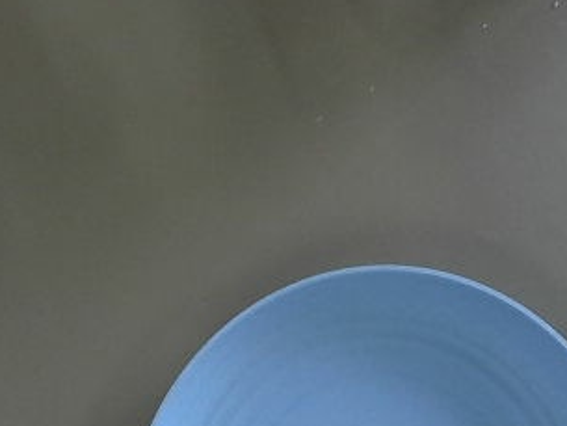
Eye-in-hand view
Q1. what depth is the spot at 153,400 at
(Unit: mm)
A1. About 402 millimetres from the camera.

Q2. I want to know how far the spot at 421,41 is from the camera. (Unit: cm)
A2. About 44.4 centimetres from the camera.

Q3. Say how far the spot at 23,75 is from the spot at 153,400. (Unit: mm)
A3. I get 172 millimetres.

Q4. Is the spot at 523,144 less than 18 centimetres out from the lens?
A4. no

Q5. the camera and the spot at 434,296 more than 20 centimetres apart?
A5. yes

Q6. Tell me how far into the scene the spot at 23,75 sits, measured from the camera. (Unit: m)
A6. Estimated at 0.430 metres.

